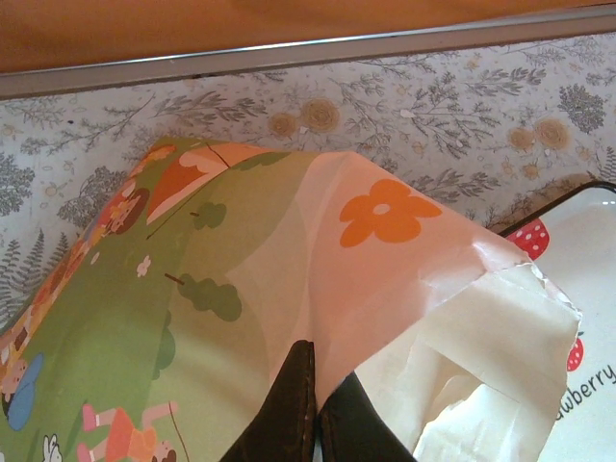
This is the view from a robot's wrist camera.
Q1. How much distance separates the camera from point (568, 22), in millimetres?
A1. 468 millimetres

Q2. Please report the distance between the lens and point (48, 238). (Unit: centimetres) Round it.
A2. 32 centimetres

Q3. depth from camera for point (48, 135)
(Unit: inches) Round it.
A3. 14 inches

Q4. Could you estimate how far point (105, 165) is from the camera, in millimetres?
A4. 344 millimetres

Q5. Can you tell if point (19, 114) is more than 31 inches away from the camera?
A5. no

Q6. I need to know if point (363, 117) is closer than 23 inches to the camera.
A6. yes

